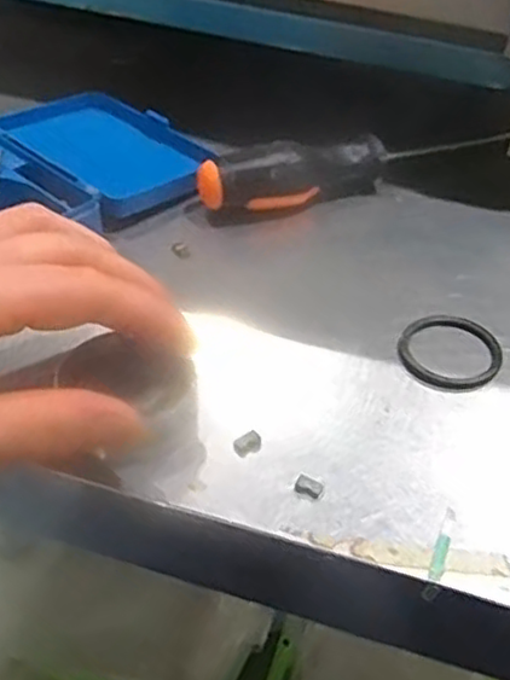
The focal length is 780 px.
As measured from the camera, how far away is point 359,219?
39.2 centimetres

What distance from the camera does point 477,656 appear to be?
28.0 centimetres

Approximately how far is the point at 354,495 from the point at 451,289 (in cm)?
12.6

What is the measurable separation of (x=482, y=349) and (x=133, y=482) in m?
0.152

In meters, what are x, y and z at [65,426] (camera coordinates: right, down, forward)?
(-0.059, 0.027, 0.245)

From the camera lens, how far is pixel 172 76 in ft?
1.776

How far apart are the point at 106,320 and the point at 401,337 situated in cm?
12.7

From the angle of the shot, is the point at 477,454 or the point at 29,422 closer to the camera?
the point at 29,422

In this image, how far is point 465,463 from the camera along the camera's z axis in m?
0.278

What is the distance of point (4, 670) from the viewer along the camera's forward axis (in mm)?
762

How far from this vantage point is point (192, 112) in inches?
21.87

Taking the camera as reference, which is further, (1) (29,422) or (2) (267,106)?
(2) (267,106)

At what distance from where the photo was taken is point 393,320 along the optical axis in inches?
13.08

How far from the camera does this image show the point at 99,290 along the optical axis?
0.254 meters

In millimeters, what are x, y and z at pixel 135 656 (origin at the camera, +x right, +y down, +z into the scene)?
(-104, 276, 670)

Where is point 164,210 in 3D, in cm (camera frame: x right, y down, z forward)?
(-4.4, -6.3, 38.7)

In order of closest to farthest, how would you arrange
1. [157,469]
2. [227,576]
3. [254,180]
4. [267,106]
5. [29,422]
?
[29,422]
[157,469]
[227,576]
[254,180]
[267,106]

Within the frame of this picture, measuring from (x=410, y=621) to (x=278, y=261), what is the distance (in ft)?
0.562

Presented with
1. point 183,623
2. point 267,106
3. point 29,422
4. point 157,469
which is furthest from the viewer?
point 183,623

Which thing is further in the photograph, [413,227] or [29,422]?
[413,227]

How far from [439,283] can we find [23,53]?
40.0cm

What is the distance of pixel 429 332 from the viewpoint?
32.6cm
